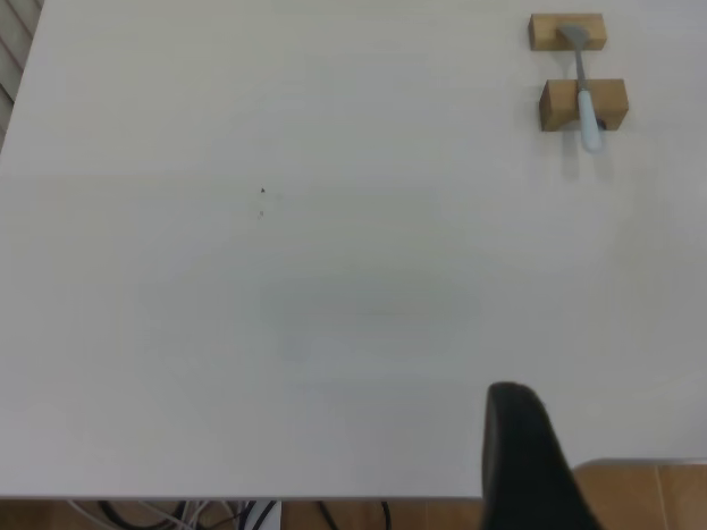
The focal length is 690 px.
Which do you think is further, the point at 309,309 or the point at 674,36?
the point at 674,36

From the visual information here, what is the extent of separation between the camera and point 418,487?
454mm

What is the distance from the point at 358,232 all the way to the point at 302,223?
4.5 centimetres

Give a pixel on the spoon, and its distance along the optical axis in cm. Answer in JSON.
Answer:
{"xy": [583, 91], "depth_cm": 55.2}

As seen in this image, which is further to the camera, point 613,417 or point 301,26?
point 301,26

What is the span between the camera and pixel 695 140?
57.0 cm

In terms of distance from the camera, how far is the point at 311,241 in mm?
540

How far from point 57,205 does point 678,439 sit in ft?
1.605

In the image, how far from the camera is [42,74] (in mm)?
622

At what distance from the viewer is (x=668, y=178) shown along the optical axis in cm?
55.5

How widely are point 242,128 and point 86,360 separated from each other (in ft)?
0.737

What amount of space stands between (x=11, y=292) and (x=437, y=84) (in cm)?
38.0

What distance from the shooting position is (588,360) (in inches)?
19.26

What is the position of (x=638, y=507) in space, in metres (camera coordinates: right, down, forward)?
(0.459, 0.392, 1.119)

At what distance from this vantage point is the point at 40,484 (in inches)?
18.26

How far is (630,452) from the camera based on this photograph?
460 millimetres

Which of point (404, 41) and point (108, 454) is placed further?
point (404, 41)

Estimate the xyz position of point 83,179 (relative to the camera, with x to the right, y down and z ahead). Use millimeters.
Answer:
(-218, -69, 571)
